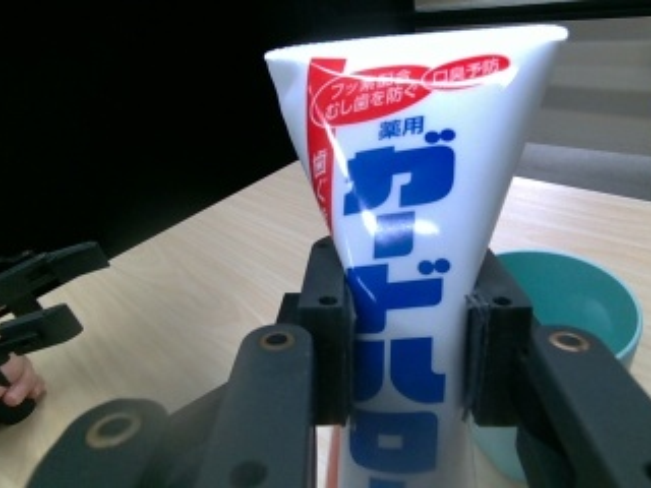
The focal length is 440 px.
Along the viewing direction, how far away is point [613, 47]?

116.5 centimeters

is the camera less than 16 centimeters away from point [245, 362]

yes

Distance between point [613, 47] and point [60, 310] please

143.3 centimeters

Estimate the camera's range to point [312, 236].

49.7 centimeters

